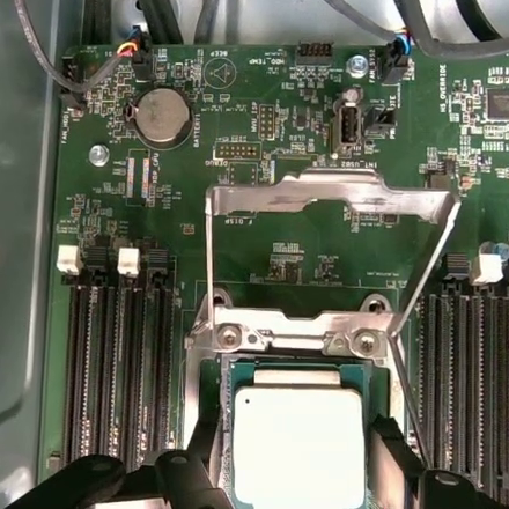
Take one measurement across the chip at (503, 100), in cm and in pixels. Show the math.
True span ≈ 1.2 cm
Endpoints: (503, 88), (503, 120)
Span in pixels = 120 - 88 = 32 px
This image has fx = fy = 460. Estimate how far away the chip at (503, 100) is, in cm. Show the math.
Distance = focal length × true span / span in pixels = 460 × 1.2 / 32 = 17.2 cm
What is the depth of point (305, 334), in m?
0.154
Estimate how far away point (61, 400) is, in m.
0.164
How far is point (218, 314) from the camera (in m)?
0.154
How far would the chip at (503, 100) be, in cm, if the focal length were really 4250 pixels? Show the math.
Distance = focal length × true span / span in pixels = 4250 × 1.2 / 32 = 159.4 cm
